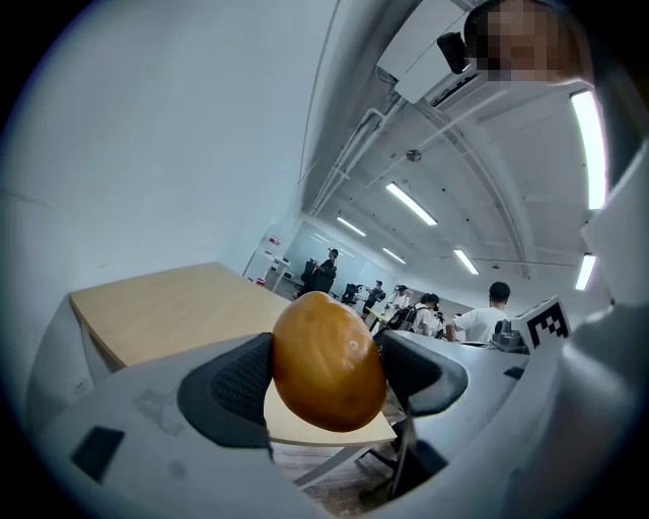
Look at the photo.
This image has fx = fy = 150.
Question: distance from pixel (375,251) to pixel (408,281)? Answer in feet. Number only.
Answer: 5.7

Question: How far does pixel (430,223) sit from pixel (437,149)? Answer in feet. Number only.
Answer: 4.1

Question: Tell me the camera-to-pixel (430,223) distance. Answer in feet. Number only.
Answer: 8.0

